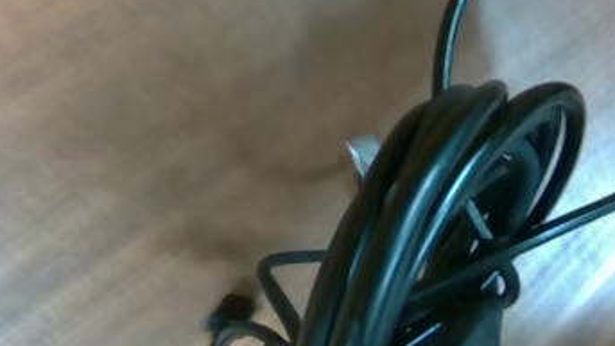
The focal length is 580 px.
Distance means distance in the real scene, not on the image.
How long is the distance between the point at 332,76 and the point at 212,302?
0.330 feet

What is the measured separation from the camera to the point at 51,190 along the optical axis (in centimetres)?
20.3

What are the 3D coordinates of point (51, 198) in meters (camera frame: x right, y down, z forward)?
(-0.090, 0.009, 0.203)

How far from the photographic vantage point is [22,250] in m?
0.200

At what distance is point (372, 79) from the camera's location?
242mm

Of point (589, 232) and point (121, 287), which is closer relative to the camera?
point (121, 287)

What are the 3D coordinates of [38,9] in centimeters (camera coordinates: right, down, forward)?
(-9.4, -5.7, 20.3)

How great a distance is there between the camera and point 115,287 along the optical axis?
0.209 metres

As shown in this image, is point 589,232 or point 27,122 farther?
point 589,232

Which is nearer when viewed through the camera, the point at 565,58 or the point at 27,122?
the point at 27,122

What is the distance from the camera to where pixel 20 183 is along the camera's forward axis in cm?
20.0

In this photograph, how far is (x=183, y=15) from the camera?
219 mm

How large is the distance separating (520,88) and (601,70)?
0.048 metres

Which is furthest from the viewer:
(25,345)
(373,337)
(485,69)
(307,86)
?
(485,69)

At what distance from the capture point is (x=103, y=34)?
0.688 ft

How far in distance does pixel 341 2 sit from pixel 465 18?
0.059 meters

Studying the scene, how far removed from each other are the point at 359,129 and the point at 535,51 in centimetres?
9.7

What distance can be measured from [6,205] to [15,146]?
0.067ft

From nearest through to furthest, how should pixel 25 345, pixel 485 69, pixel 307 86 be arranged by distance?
pixel 25 345, pixel 307 86, pixel 485 69

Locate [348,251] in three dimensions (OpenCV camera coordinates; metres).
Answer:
(0.005, 0.010, 0.072)

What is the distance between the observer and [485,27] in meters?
0.259

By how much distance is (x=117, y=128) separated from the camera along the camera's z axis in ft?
0.690
